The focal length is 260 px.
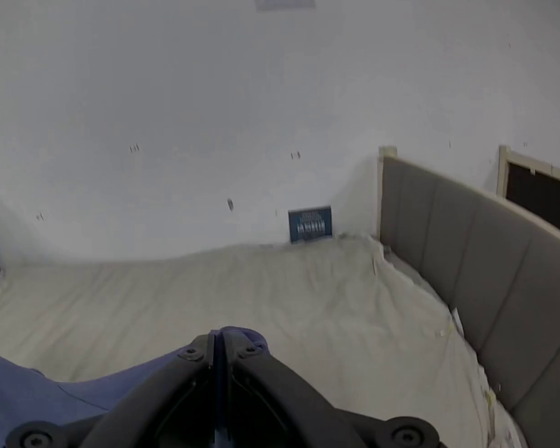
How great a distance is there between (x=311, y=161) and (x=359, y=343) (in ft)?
2.208

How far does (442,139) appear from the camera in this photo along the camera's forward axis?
0.994 m

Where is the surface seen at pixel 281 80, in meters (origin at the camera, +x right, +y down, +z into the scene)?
(0.026, -0.518, 0.846)

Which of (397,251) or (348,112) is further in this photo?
(348,112)

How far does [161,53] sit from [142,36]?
11.7cm

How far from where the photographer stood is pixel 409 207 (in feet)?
2.439

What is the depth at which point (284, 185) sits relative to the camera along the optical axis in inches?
39.11

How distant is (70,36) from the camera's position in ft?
2.030

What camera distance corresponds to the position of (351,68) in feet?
2.799

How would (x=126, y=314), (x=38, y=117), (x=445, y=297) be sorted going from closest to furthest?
(x=445, y=297) < (x=126, y=314) < (x=38, y=117)

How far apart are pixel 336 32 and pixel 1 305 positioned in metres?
1.754

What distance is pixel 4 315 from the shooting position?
1.763 feet

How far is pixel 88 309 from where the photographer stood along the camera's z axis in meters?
0.655

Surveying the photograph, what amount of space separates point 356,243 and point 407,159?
0.435m

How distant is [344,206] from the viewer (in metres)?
1.055

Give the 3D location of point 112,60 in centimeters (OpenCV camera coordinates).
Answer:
(-61.0, -64.7, 71.2)

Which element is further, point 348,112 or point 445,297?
point 348,112

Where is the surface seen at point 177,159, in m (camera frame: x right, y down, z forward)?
(-0.381, -0.249, 0.903)

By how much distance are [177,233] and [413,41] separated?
1300 millimetres

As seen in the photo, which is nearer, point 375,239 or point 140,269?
point 140,269

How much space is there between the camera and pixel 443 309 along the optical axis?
0.529m

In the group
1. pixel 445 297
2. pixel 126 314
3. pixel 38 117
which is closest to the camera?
pixel 445 297

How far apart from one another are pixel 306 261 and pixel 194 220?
0.476 metres
